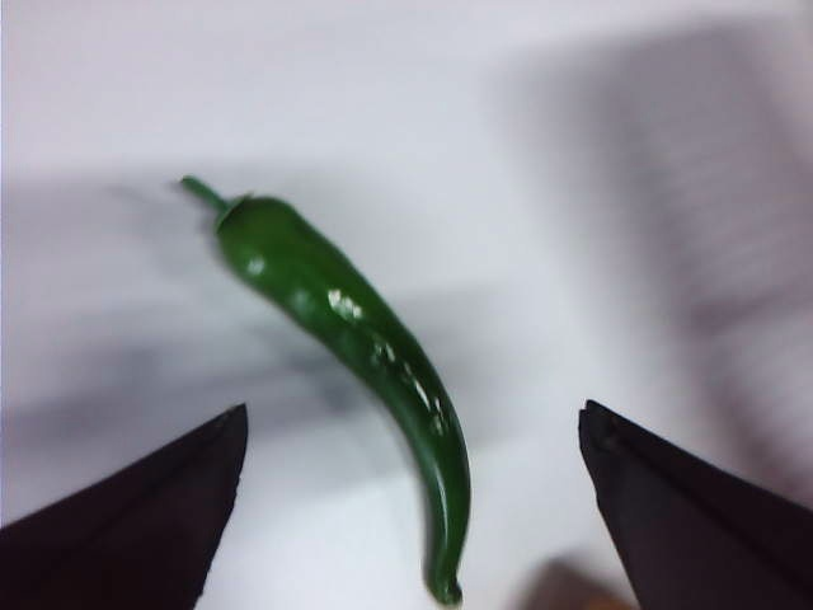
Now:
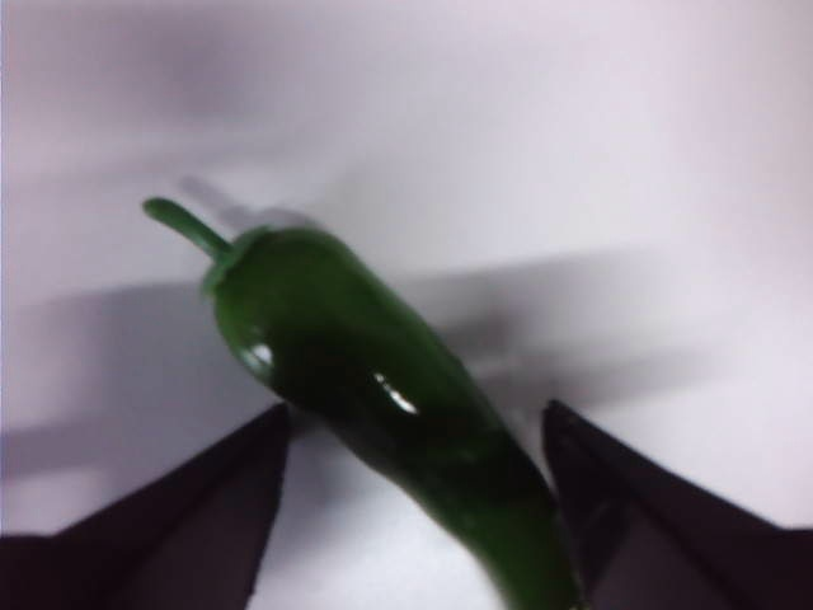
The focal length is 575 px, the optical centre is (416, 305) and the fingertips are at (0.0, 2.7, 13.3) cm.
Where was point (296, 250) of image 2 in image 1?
[268, 206]
